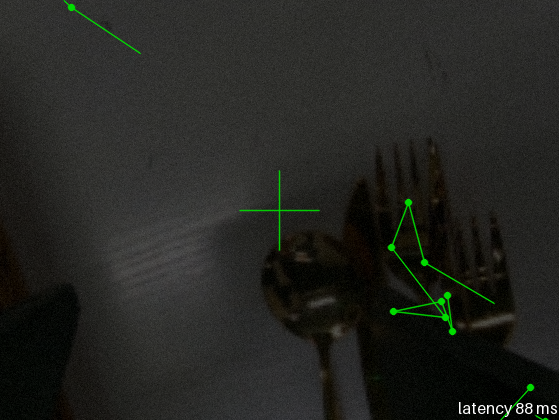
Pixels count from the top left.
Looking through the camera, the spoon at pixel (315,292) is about 0.19 metres away.
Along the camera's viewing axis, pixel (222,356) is 0.22 metres out.
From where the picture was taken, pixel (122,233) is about 0.22 metres away.
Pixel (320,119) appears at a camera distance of 0.20 metres.
